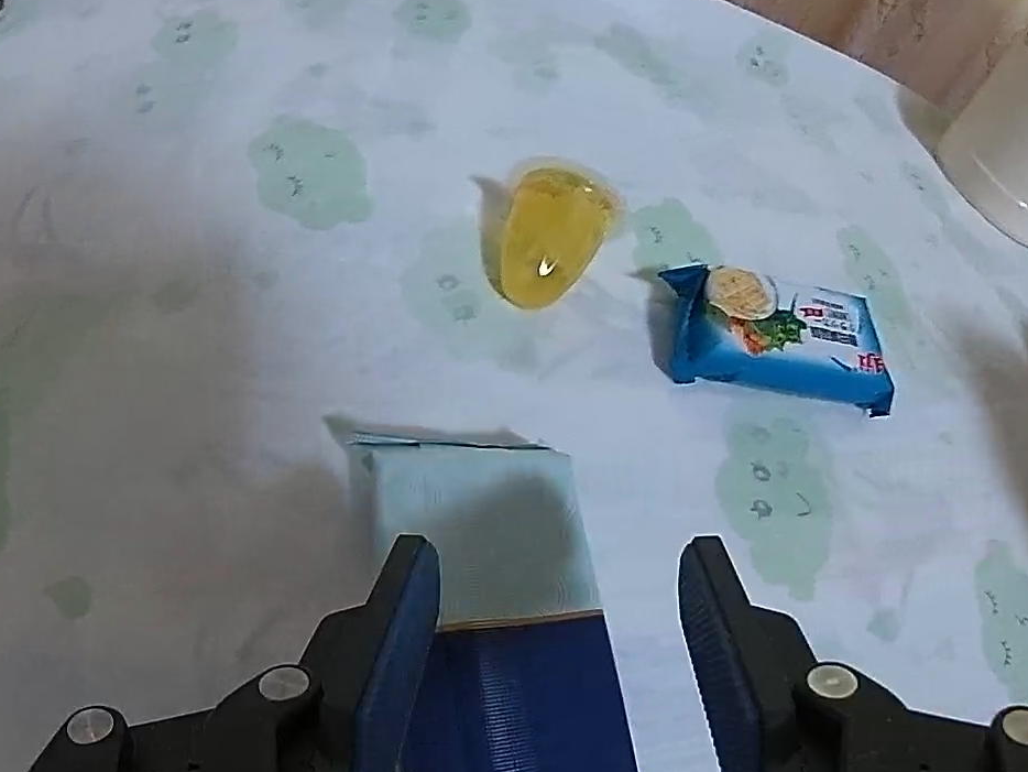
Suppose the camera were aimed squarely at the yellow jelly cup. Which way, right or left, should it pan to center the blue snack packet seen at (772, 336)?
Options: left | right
right
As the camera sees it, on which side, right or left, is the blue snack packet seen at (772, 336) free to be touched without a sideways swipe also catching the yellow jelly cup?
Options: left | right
right
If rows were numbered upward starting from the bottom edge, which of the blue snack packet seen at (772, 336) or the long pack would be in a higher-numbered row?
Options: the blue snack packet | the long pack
the blue snack packet
